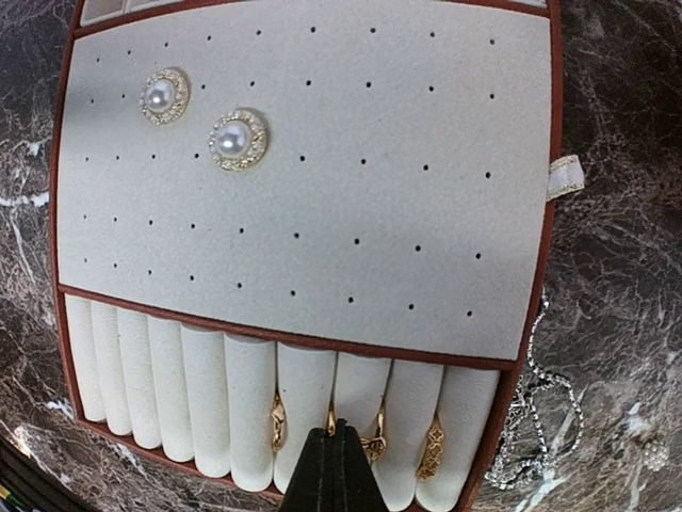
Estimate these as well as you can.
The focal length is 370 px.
Less than 20 centimeters between the lens and the spot at (374, 129)?

Yes

Give an estimate of the distance between the spot at (13, 280) and the spot at (137, 82). In centimetres, please.

14.0

What distance separates the spot at (370, 162) from the camera? In centimetres, please.

8.1

